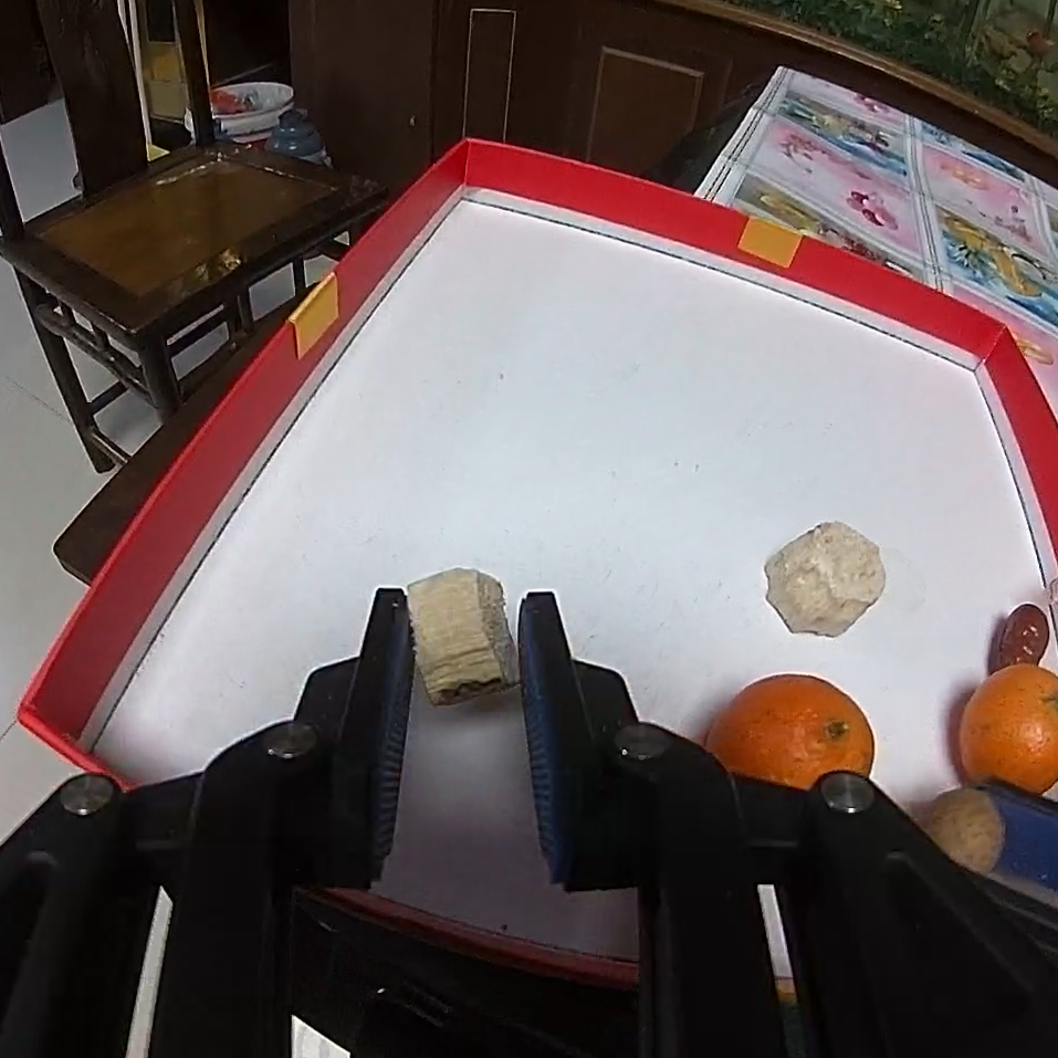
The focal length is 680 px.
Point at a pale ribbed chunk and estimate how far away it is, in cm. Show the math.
Location: (459, 646)
Opposite edges: (450, 570), (471, 697)
Size in the image = √((471 - 450)² + (697 - 570)²) = 129 px
Physical size ≈ 2.4 cm
Depth = focal length · physical size / size in the image = 680 · 2.4 / 129 = 12.7 cm
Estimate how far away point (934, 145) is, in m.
0.499
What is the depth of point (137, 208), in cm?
84.2
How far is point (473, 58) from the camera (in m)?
1.332
